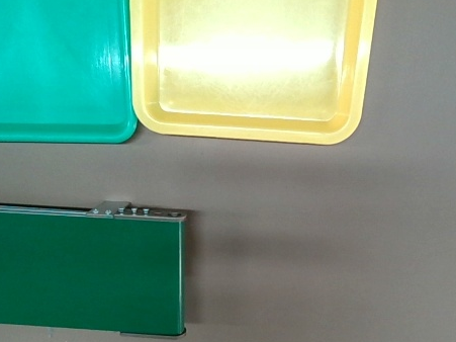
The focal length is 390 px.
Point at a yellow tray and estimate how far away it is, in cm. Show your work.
Location: (239, 59)
Edges: (132, 62), (367, 62)
Span in pixels = 367 - 132 = 235 px
Real span ≈ 26.4 cm
Depth = focal length * real span / span in pixels = 390 * 26.4 / 235 = 43.8 cm
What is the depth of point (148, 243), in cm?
46.1
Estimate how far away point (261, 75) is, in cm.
46.3
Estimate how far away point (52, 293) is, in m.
0.482
